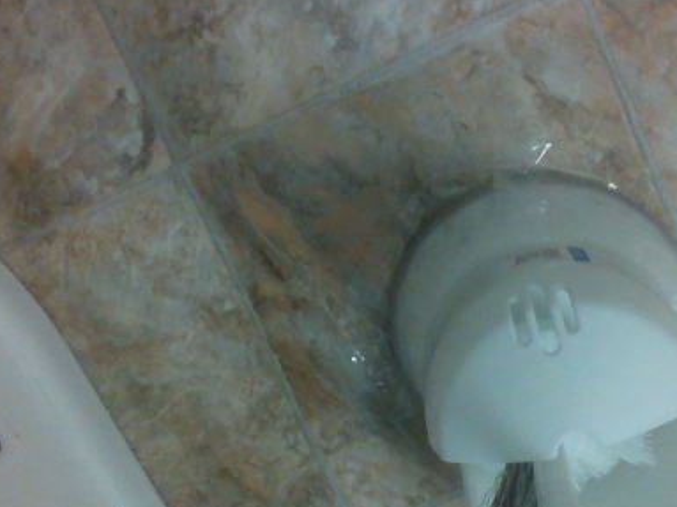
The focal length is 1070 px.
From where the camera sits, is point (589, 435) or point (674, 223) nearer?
point (589, 435)

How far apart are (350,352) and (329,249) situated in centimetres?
5.0

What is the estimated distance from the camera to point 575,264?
14.54 inches

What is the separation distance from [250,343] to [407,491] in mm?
105

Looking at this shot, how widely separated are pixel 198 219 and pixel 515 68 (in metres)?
0.161

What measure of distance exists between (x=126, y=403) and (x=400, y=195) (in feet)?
0.555

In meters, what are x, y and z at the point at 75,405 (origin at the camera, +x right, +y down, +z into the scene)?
(-0.125, 0.072, 0.513)

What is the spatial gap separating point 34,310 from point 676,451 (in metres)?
0.302

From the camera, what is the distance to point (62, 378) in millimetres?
514

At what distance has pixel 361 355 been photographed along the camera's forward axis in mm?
505

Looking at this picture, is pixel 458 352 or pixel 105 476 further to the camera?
pixel 105 476

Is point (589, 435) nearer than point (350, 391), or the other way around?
point (589, 435)

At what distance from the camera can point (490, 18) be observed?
475 mm

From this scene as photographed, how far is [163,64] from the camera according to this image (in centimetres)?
49.7

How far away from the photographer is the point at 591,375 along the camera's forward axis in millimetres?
315

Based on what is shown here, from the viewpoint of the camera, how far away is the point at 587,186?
0.476 meters

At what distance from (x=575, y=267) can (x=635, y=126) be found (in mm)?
137

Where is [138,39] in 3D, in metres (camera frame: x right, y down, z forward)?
(-0.090, -0.096, 0.496)

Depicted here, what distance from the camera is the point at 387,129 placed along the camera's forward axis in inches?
19.22

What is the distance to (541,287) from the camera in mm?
346

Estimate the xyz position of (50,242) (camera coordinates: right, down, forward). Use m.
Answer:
(-0.136, -0.005, 0.517)
